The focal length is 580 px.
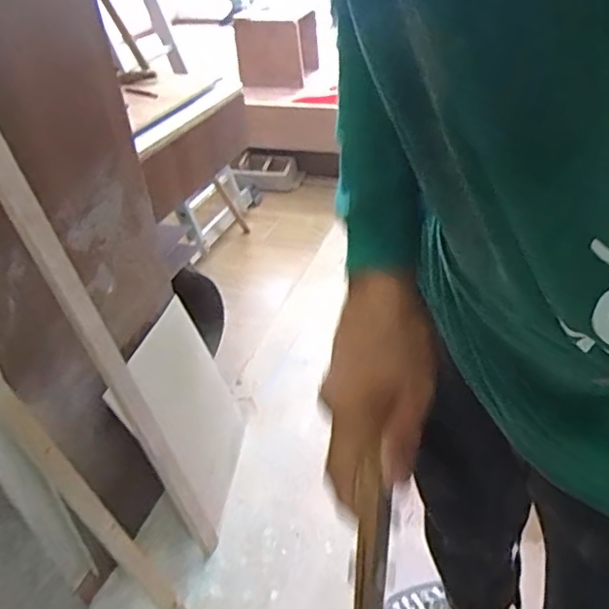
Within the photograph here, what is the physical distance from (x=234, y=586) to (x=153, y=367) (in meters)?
0.469

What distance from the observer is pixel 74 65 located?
995 mm

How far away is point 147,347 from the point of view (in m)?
1.250

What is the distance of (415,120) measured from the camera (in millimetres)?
324

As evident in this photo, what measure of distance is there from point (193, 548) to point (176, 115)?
0.957m

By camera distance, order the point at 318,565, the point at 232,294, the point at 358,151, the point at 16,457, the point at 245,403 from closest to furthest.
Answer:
the point at 358,151
the point at 16,457
the point at 318,565
the point at 245,403
the point at 232,294

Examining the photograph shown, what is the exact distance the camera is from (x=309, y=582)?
48.14 inches

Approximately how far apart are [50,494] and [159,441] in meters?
0.190

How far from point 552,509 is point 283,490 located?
928 mm

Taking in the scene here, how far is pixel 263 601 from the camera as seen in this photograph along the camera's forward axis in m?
1.220

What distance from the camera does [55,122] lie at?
0.960 metres

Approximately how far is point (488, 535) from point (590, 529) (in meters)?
0.472

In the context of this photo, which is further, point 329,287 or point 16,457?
point 329,287

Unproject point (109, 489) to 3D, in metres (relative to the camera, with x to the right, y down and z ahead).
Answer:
(-0.397, 0.371, 1.281)

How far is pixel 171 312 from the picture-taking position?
4.430 ft

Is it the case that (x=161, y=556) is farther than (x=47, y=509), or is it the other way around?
(x=161, y=556)

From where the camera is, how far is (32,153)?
0.921 meters

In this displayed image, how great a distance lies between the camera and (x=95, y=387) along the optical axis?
3.759 ft

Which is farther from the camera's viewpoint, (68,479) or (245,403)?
(245,403)

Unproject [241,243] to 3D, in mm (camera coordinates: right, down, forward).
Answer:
(-248, -257, 2361)

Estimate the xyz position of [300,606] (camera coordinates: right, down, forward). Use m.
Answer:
(-0.003, 0.572, 1.192)

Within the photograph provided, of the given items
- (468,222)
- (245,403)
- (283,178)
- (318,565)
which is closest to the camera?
(468,222)

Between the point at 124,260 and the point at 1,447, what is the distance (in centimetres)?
40.1
